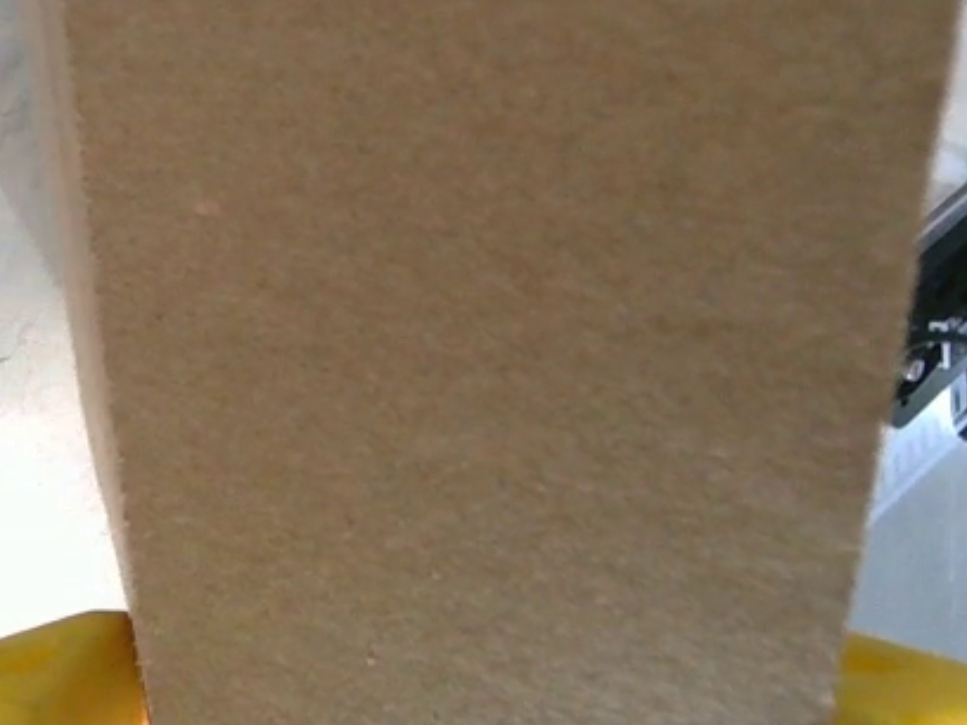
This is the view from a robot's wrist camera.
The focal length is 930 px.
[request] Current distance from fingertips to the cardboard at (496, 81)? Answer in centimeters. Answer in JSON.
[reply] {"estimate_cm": 6.3}
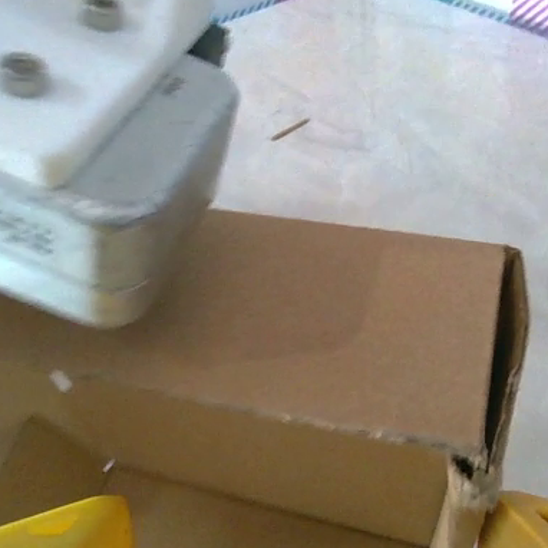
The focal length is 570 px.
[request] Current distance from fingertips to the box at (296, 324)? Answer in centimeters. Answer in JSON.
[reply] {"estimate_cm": 3.4}
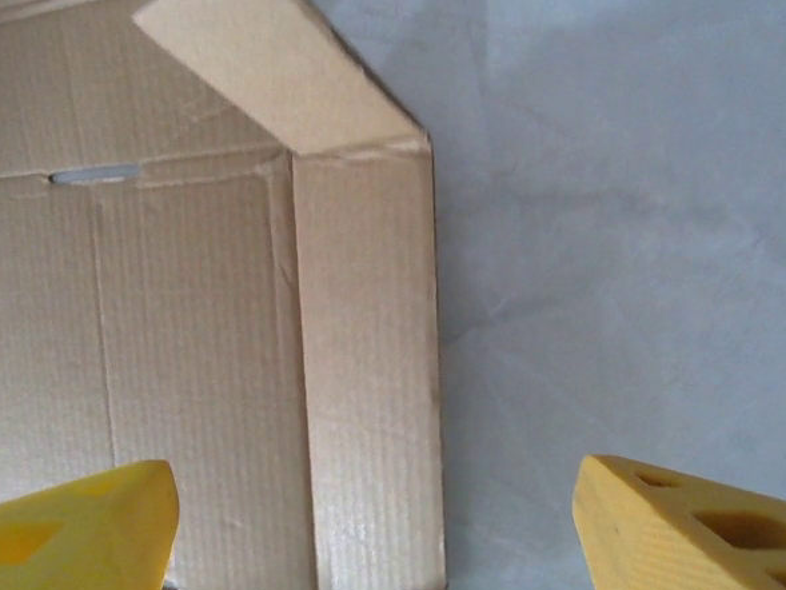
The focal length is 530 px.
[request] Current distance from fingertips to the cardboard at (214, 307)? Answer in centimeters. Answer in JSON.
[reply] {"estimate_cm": 9.6}
